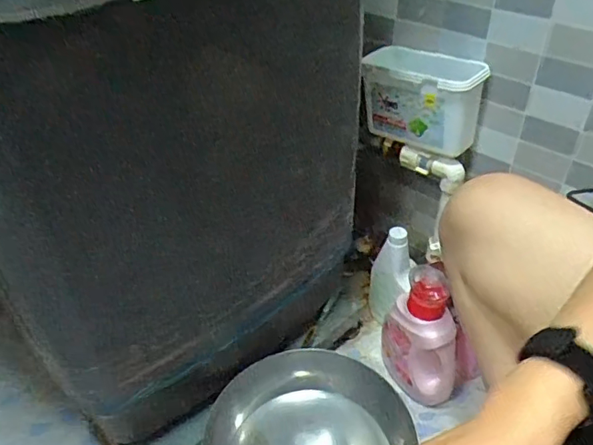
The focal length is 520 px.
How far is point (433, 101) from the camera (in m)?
0.713
